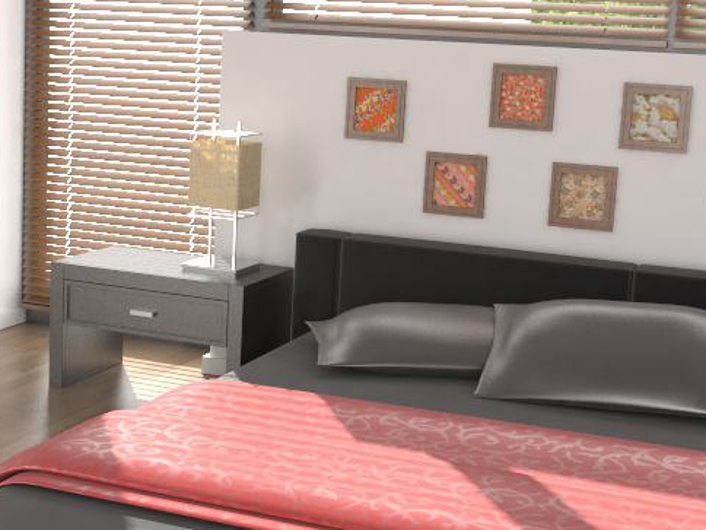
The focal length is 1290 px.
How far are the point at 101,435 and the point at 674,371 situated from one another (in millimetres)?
1424

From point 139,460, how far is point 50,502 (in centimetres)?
19

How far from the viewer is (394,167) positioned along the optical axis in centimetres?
424

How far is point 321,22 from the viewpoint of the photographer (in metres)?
4.57

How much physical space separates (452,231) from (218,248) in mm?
852

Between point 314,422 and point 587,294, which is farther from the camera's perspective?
point 587,294

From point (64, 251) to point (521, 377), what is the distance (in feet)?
7.75

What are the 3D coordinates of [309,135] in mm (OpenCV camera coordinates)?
(-145, -435, 4324)

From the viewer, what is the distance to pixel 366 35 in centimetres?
453

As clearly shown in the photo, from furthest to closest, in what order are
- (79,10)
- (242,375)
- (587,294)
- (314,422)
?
(79,10) > (587,294) > (242,375) > (314,422)

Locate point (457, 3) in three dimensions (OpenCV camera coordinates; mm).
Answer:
(351, -881, 4367)

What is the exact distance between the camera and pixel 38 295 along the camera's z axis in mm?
5140

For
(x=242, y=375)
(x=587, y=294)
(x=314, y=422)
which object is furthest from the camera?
(x=587, y=294)

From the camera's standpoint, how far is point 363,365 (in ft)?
11.2

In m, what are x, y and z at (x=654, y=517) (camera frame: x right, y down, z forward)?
(0.55, 0.46, 2.39)

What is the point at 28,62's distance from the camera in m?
4.97

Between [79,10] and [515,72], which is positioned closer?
[515,72]

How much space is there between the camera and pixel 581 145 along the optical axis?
4016 mm

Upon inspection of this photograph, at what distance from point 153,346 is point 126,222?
49cm

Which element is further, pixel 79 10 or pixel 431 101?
pixel 79 10

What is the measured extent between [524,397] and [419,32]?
5.27ft

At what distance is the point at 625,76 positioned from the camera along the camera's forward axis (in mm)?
3941

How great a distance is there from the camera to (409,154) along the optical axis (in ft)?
13.8
